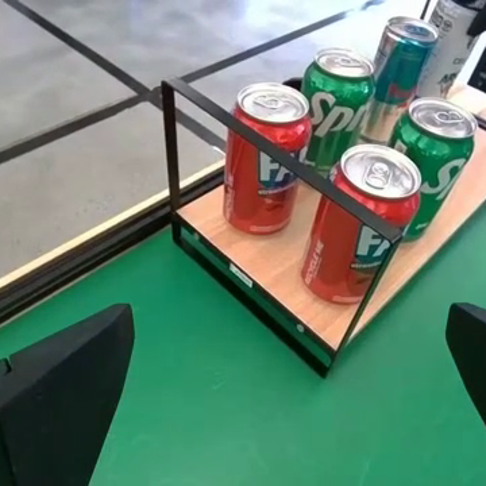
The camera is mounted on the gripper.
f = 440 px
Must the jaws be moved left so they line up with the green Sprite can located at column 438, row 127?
No
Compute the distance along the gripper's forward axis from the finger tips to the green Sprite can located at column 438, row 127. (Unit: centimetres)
25.6 centimetres
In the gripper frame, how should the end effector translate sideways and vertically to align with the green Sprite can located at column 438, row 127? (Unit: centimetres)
13.5 centimetres to the right / 2.7 centimetres up
